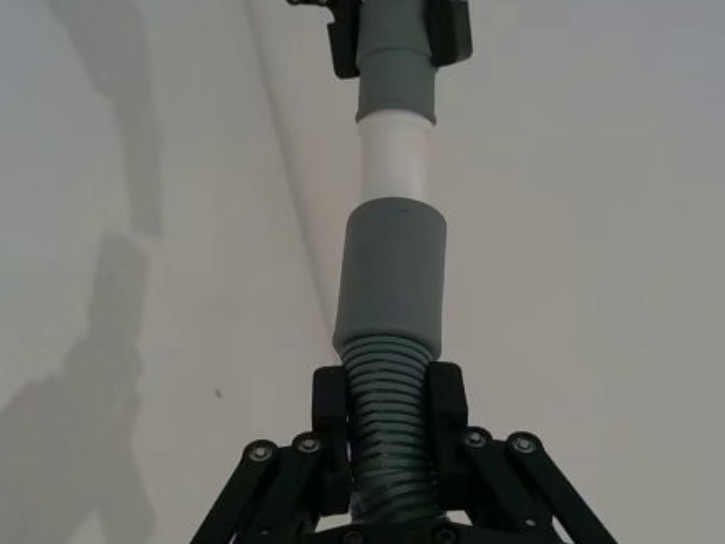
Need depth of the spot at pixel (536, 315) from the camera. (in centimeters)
48.5 centimeters
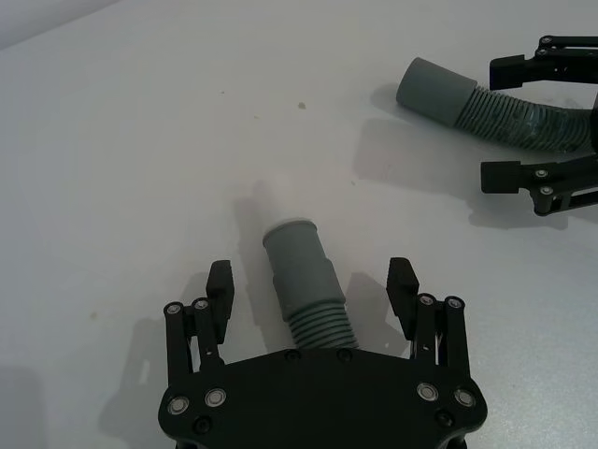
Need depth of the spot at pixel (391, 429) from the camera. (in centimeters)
8.9 centimeters
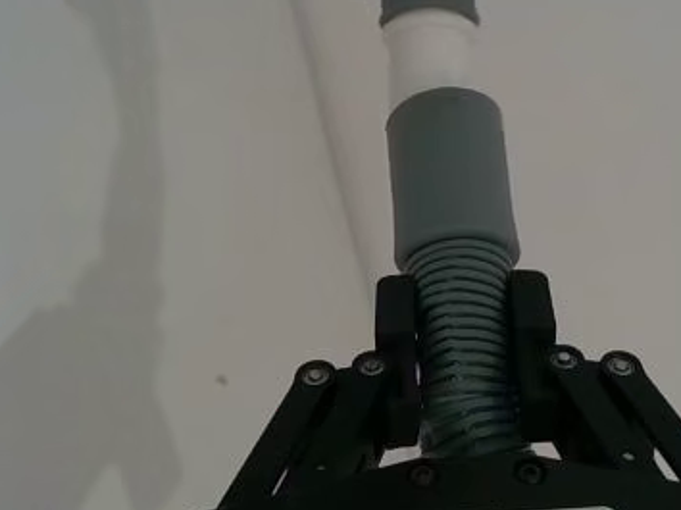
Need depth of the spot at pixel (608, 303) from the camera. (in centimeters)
45.1 centimeters
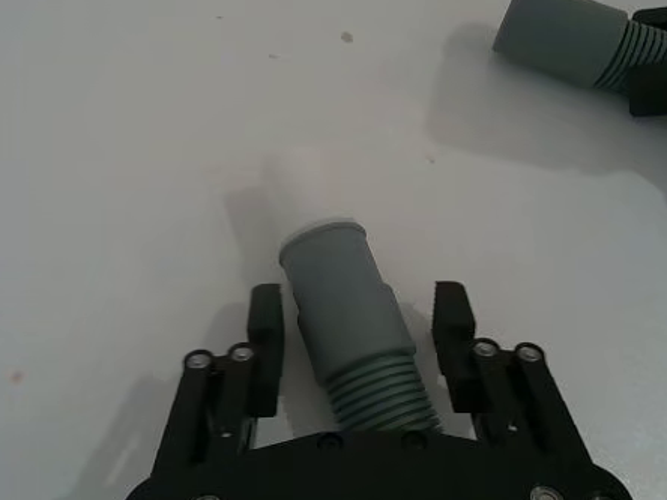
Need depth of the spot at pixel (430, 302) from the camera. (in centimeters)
14.7 centimeters
